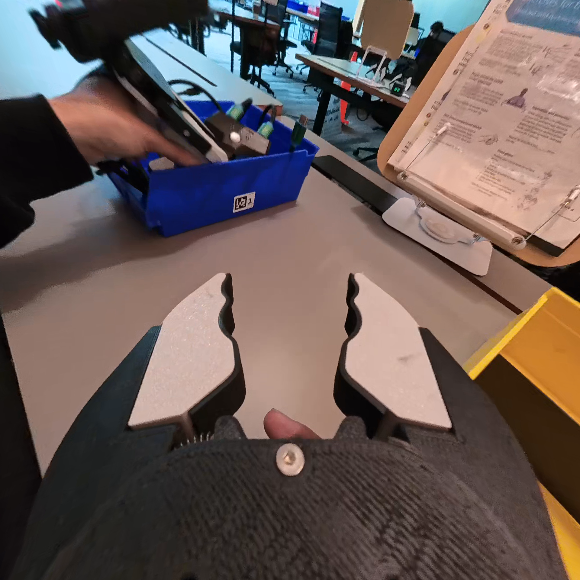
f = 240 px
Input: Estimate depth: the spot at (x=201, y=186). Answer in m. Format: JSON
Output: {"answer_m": 0.317}
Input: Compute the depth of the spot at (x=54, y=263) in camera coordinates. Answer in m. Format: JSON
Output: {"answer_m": 0.284}
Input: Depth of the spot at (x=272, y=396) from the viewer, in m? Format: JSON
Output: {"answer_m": 0.243}
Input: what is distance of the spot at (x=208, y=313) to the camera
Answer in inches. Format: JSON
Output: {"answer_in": 3.8}
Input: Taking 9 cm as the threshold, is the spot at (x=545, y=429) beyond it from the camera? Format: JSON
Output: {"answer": true}
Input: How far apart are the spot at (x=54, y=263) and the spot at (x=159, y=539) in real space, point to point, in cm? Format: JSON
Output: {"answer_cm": 35.9}
